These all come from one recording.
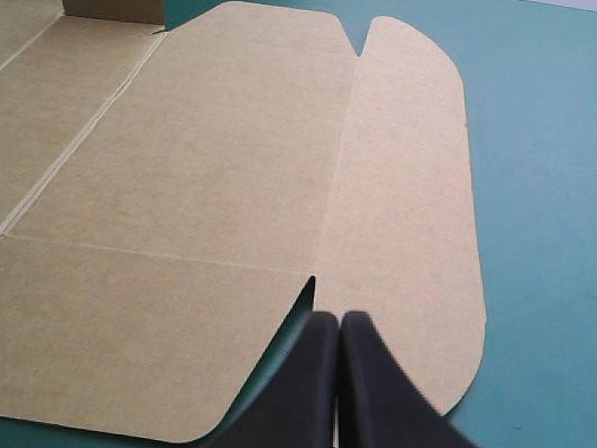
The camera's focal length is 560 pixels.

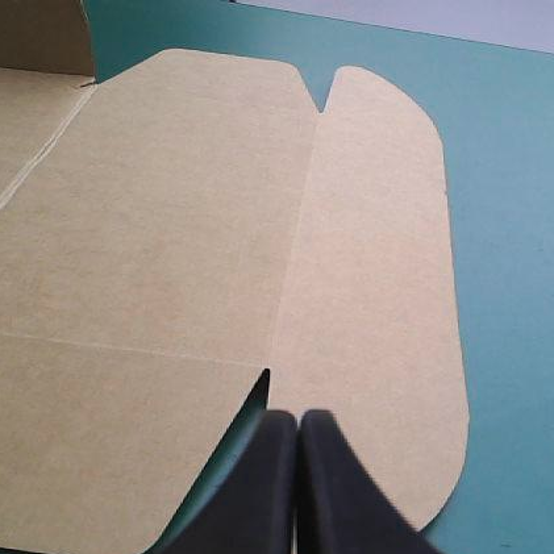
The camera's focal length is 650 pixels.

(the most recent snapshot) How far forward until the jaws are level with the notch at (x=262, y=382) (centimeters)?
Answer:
18.4
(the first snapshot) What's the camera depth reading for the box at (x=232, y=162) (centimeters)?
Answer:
40.2
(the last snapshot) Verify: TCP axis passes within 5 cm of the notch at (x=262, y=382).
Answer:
No
